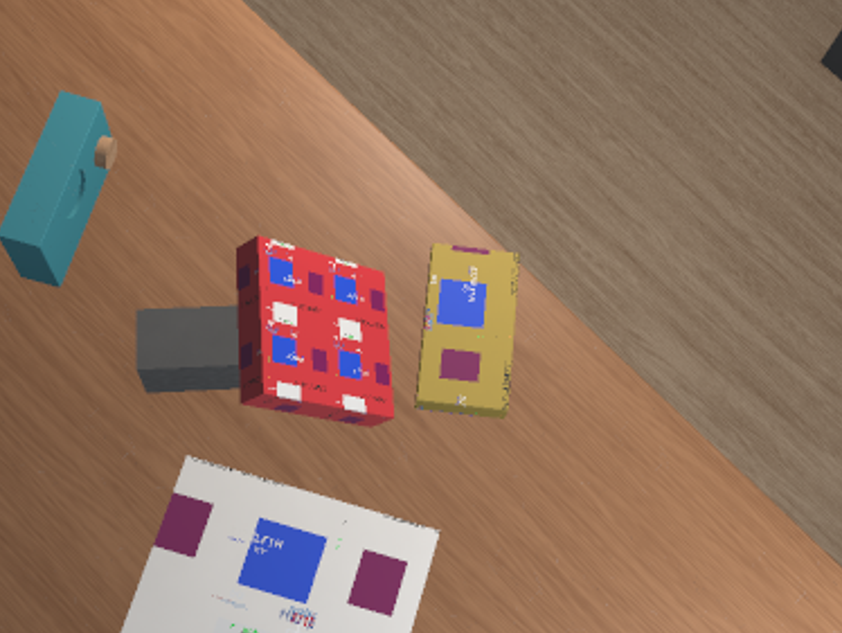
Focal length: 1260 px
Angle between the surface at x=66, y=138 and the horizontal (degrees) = 0
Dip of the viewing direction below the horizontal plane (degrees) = 68
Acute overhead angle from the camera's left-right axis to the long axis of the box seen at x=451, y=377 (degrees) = 84
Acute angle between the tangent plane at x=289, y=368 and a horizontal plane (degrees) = 39
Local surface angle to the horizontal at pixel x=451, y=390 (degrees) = 1
